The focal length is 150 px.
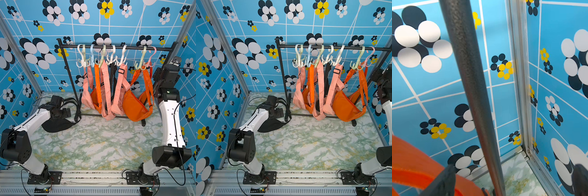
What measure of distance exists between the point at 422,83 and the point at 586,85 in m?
0.367

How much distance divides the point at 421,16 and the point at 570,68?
31.9 centimetres

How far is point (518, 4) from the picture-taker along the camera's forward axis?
0.341 meters

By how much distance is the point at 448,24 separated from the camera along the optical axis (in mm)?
74

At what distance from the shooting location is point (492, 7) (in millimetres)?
358

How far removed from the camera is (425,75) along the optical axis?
15.17 inches

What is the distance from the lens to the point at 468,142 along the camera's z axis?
55.2cm

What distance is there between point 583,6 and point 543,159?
51.3cm

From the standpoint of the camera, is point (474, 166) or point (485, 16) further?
point (474, 166)

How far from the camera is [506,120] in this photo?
22.55 inches

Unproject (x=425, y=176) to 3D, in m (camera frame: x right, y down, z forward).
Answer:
(-0.054, 0.063, 0.143)

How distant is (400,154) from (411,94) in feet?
0.967

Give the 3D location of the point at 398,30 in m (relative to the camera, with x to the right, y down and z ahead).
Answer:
(-0.180, -0.128, 0.320)

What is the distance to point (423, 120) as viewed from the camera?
1.459 feet

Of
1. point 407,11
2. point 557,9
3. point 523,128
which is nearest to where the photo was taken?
point 557,9

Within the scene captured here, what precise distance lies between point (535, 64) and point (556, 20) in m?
0.136

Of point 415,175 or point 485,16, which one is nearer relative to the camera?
point 415,175

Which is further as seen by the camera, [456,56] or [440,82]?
[440,82]

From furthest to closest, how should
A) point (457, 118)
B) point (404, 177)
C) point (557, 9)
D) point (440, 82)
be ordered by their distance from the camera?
1. point (457, 118)
2. point (440, 82)
3. point (557, 9)
4. point (404, 177)

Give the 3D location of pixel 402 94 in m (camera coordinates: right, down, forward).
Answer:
(-0.203, -0.010, 0.390)

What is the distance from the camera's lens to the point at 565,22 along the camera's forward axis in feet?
0.806

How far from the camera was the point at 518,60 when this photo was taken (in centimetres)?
42.1

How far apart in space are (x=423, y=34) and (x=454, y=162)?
0.416 m
